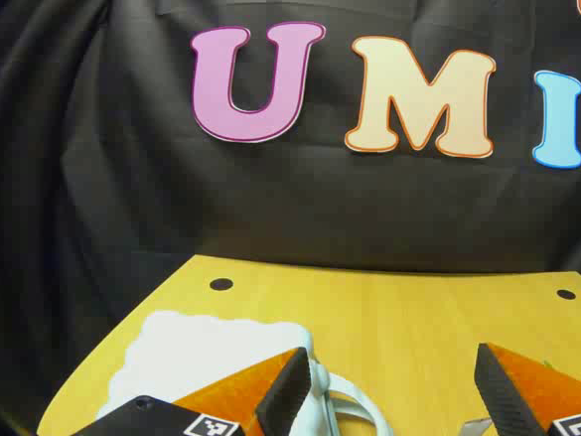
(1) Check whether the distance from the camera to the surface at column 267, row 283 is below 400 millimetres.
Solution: No
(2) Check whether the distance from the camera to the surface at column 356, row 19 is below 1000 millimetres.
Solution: Yes
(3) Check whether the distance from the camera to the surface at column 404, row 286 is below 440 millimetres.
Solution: No
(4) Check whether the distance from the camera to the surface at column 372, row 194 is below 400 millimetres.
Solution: No
